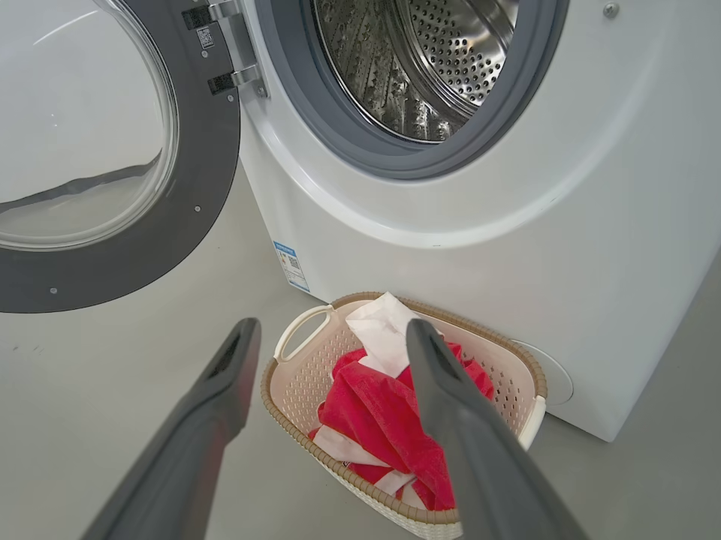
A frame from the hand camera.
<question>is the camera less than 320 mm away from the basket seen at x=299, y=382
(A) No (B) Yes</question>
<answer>A</answer>
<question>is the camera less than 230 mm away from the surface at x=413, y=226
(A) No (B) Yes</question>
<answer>A</answer>
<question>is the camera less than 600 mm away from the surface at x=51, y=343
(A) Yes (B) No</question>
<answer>B</answer>
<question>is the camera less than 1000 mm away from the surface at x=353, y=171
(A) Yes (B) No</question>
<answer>A</answer>
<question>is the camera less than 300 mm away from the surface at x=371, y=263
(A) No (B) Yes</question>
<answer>A</answer>
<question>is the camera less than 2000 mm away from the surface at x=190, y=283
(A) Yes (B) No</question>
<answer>A</answer>
